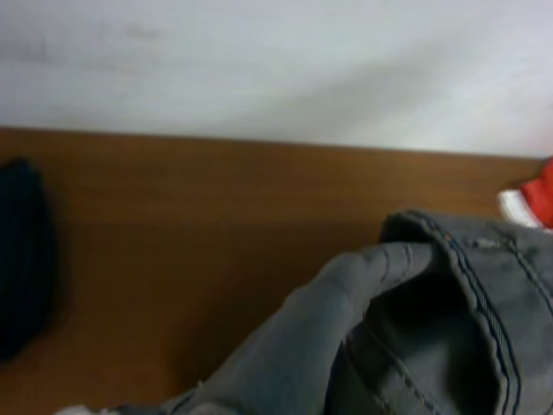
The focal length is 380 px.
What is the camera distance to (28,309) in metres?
0.397

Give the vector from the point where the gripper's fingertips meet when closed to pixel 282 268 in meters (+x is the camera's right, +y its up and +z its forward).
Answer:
(0.002, -0.047, 0.406)

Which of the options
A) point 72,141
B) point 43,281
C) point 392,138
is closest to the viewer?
point 43,281

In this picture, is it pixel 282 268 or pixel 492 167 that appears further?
pixel 492 167

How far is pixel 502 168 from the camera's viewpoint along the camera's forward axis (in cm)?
68.1

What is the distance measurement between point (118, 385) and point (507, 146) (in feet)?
2.389

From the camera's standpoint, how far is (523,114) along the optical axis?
1.971 feet

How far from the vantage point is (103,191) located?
51.7 centimetres

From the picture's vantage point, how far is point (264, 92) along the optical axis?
1.730 ft

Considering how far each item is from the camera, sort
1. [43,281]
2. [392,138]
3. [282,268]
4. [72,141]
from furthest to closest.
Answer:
1. [392,138]
2. [72,141]
3. [282,268]
4. [43,281]

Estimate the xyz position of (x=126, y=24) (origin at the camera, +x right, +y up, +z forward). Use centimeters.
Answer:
(-16.7, 20.4, 43.1)

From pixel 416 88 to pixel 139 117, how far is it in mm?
403

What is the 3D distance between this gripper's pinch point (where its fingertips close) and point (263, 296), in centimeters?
39.1

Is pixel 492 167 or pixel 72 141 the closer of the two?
pixel 72 141

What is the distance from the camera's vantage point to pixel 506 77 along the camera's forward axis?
52.8 cm

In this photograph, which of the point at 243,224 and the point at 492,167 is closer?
the point at 243,224

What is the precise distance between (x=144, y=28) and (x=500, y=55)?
1.522ft

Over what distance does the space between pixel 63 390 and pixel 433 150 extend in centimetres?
64.4

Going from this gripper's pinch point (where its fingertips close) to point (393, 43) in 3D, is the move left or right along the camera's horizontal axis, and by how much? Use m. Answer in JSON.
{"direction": "right", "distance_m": 0.143}

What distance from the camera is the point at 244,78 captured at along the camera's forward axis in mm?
504

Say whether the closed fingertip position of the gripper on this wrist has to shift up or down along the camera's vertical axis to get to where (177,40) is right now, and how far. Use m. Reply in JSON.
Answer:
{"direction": "up", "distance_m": 0.230}

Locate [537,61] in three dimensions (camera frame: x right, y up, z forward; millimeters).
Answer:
(376, 210, 504)

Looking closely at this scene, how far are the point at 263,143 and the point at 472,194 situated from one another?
37.7 cm

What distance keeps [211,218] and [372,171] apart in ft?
0.915

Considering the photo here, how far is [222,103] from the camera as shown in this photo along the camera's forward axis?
53.7cm

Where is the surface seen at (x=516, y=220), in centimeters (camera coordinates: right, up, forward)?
(41.5, -2.3, 60.9)

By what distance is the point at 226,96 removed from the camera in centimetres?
52.7
